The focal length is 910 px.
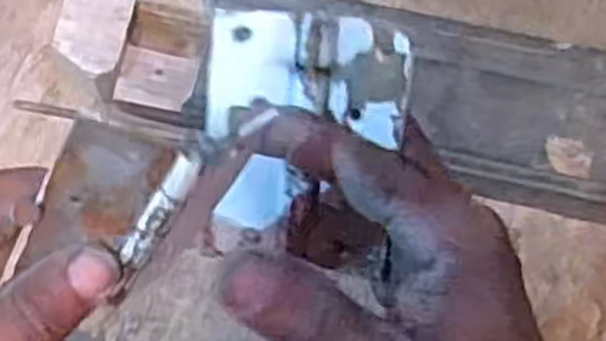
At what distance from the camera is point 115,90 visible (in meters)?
0.619

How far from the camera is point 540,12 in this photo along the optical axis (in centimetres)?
69.8

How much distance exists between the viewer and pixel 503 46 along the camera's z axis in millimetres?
629

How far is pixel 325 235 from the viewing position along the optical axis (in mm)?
347

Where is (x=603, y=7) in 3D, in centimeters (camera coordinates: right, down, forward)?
(22.9, -12.4, 70.3)

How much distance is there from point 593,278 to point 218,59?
41.8cm

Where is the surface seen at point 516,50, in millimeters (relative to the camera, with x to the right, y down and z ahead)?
(146, -82, 630)

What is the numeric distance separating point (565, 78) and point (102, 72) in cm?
31.5

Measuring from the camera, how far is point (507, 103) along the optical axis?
0.609m

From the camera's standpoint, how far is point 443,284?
28.7 cm

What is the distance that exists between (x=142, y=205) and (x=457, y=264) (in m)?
0.100

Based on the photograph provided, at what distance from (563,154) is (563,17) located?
141 millimetres

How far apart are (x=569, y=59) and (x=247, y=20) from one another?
0.379 metres

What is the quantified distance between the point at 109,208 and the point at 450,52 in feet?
1.252

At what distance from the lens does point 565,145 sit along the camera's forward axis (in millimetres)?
609

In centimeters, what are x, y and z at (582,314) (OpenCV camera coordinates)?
(19.2, 9.9, 63.9)

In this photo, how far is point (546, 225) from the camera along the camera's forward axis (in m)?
0.644

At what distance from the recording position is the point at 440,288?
28.7cm
